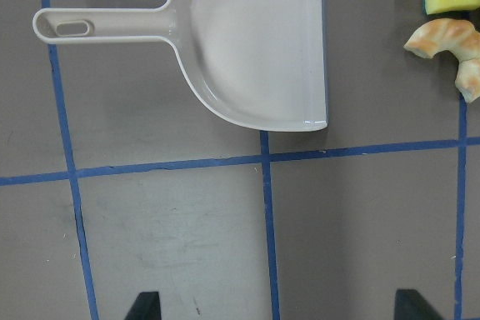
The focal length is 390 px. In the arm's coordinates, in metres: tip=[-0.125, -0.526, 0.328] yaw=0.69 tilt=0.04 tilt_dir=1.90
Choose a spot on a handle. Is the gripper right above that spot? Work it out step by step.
Handle: pixel (56, 25)
Spot straight below the gripper: (261, 185)
Error right in the picture ~ -0.190 m
Error up in the picture ~ 0.167 m
Picture right, in the arm's axes = (cos(yaw), sin(yaw)) = (cos(0.69), sin(0.69)) = (0.771, 0.637)
Picture up, in the arm's axes = (-sin(yaw), cos(yaw)) = (-0.637, 0.771)
Move = error right * picture right + error up * picture up = -0.190 * (0.771, 0.637) + 0.167 * (-0.637, 0.771) = (-0.253, 0.008) m
Target = tip + move = (-0.125, -0.526) + (-0.253, 0.008) = (-0.378, -0.518) m
Distance to move = sqrt((-0.253)**2 + 0.008**2) = 0.253 m
Lined up (within 0.02 m)? 0.253 >= 0.02, so no
